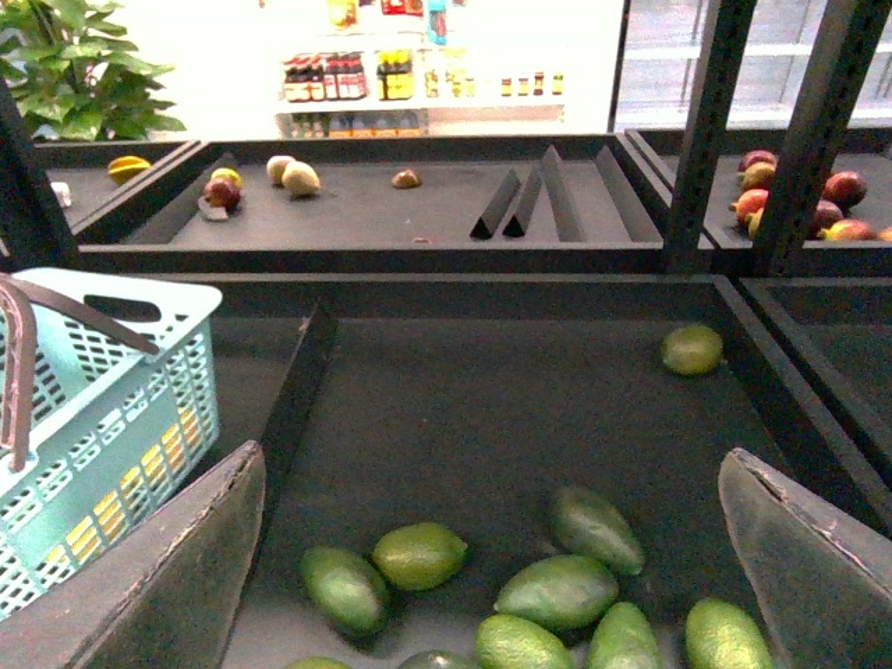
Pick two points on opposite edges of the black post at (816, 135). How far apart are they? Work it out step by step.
True size ~ 7.0 cm
Edge pixels: (789, 125), (842, 144)
Apparent size = sqrt((842 - 789)**2 + (144 - 125)**2) = 56 px
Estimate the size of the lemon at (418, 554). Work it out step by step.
True size ~ 6.9 cm
Edge pixels: (391, 582), (447, 527)
Apparent size = sqrt((447 - 391)**2 + (582 - 527)**2) = 78 px
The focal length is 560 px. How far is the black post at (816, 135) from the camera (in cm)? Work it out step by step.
Distance = focal length * true size / apparent size = 560 * 7.0 / 56 = 70.0 cm
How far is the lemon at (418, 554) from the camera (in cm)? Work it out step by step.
Distance = focal length * true size / apparent size = 560 * 6.9 / 78 = 49.5 cm
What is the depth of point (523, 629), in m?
0.424
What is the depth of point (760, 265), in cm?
84.0
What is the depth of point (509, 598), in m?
0.459
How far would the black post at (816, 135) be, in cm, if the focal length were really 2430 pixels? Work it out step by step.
Distance = focal length * true size / apparent size = 2430 * 7.0 / 56 = 303.8 cm
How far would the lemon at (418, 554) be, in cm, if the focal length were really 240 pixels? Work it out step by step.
Distance = focal length * true size / apparent size = 240 * 6.9 / 78 = 21.2 cm
